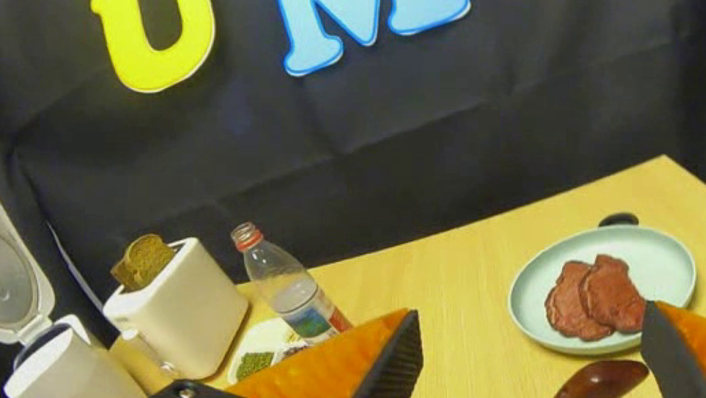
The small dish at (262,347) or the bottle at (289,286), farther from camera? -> the small dish
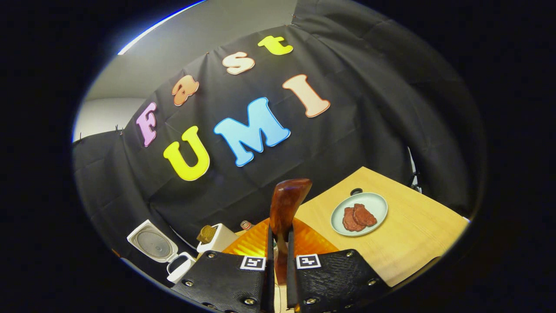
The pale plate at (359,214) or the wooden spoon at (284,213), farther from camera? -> the pale plate
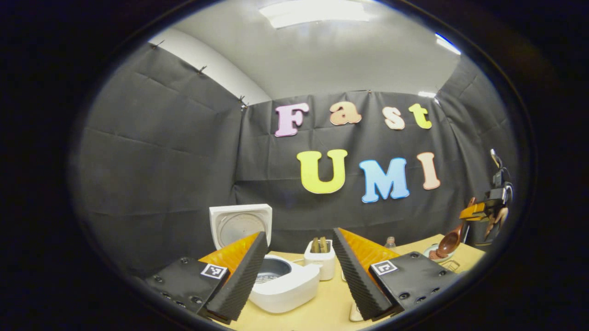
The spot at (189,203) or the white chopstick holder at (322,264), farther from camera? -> the spot at (189,203)
